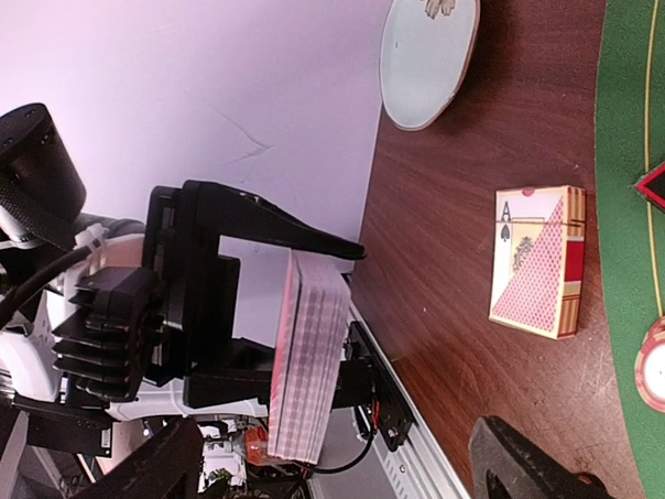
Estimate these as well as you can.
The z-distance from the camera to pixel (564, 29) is 19 cm.
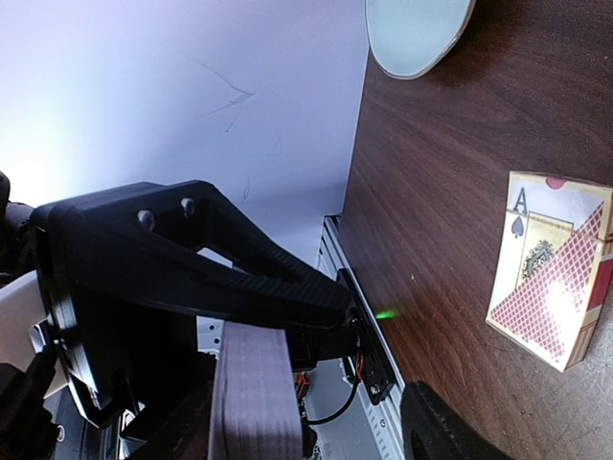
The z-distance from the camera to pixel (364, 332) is 39 cm.
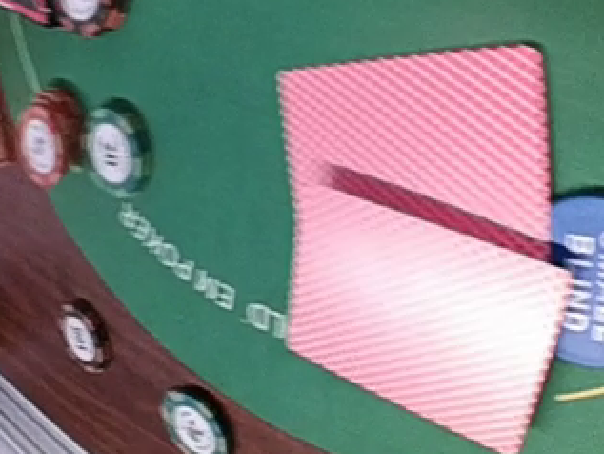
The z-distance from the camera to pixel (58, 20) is 27 cm.
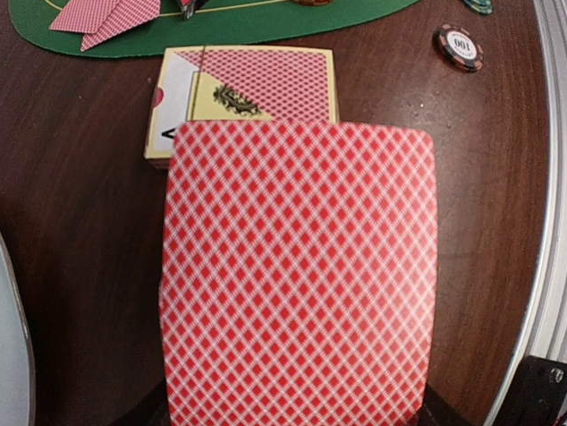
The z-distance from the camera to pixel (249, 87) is 14 cm.
